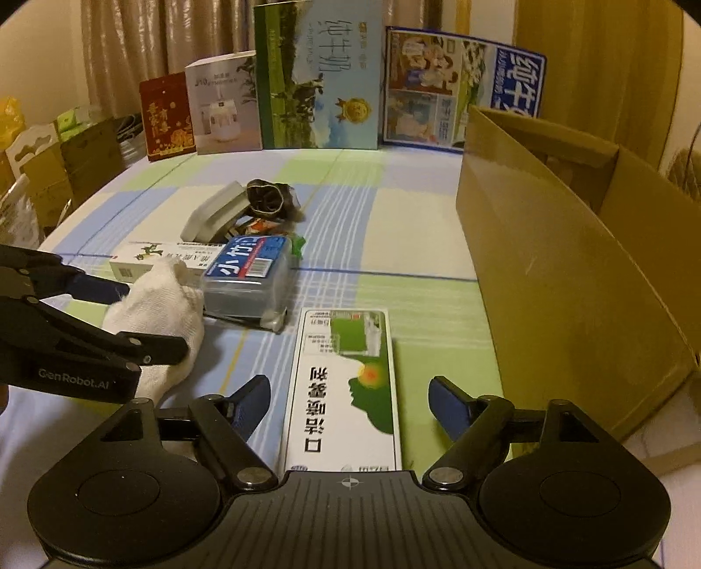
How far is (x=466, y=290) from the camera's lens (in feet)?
0.875

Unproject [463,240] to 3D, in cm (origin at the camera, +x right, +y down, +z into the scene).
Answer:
(11.9, -6.5, 32.2)

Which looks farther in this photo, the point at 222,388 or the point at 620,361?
the point at 222,388

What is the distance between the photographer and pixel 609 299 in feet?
0.295

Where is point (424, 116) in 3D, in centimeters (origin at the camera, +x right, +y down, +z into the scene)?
(13.1, -32.6, 49.5)

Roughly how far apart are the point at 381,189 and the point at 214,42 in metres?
1.338

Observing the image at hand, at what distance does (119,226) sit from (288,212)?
246 mm

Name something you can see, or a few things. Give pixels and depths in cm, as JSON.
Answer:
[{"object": "checked tablecloth", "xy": [420, 210], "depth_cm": 36.5}, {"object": "cardboard carton", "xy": [569, 262], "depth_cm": 11.9}]

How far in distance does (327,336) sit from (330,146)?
455 mm

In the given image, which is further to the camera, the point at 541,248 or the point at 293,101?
the point at 293,101

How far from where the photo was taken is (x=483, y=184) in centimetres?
25.0

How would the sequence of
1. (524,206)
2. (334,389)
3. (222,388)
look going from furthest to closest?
1. (222,388)
2. (524,206)
3. (334,389)

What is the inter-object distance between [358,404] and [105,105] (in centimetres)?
207.7

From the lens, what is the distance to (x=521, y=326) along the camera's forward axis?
17.2 cm

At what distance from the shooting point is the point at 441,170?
46.4cm

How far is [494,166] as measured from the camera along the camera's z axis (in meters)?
0.218

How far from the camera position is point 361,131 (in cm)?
49.8

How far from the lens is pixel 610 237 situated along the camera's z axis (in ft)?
0.290
